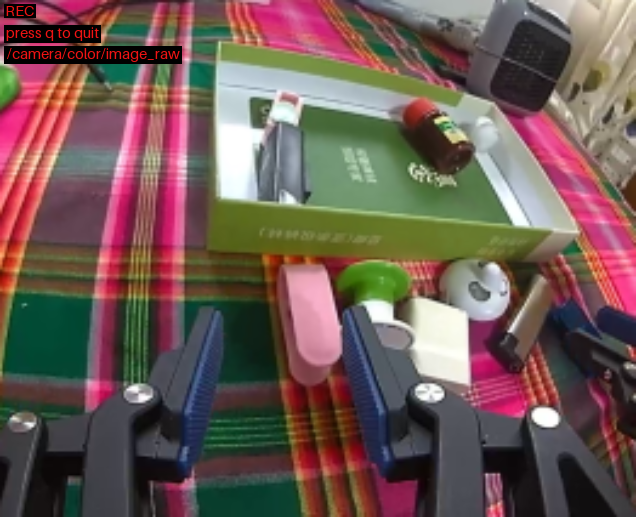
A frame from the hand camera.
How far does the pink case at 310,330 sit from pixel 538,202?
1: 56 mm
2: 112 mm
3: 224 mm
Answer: 3
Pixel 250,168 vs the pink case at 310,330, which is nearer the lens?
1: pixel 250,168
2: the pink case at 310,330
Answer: 2
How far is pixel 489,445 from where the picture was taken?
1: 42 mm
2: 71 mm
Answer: 2
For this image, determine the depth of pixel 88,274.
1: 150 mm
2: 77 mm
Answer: 1
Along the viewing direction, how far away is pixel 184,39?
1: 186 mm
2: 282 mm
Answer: 2
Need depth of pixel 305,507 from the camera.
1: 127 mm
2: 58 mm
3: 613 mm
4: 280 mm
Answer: 1
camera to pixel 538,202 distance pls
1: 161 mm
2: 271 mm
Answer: 2
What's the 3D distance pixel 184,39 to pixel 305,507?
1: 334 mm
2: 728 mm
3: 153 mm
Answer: 1
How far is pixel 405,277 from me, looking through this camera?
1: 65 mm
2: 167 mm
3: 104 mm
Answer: 2
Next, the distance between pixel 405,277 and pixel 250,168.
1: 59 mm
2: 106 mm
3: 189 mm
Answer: 2
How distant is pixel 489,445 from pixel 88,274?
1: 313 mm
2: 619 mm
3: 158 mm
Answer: 3
